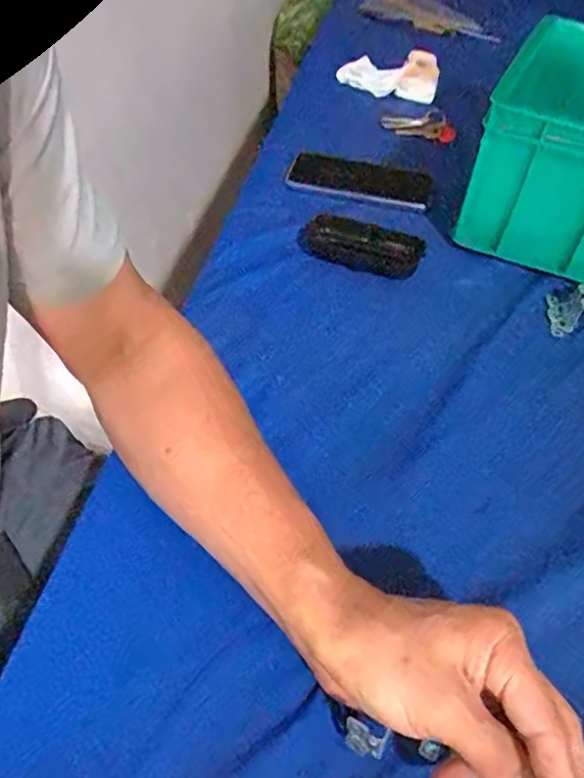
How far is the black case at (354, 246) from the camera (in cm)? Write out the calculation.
Edges: (299, 231), (419, 262)
True size ≈ 13.1 cm
Size in pixels = √((419 - 299)² + (262 - 231)²) = 124 px
Focal length ≈ 590 px
Depth = focal length · true size / size in pixels = 590 · 13.1 / 124 = 62.3 cm
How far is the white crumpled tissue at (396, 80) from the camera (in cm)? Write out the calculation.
Edges: (337, 69), (438, 83)
True size ≈ 15.2 cm
Size in pixels = √((438 - 337)² + (83 - 69)²) = 102 px
Depth = focal length · true size / size in pixels = 590 · 15.2 / 102 = 87.9 cm
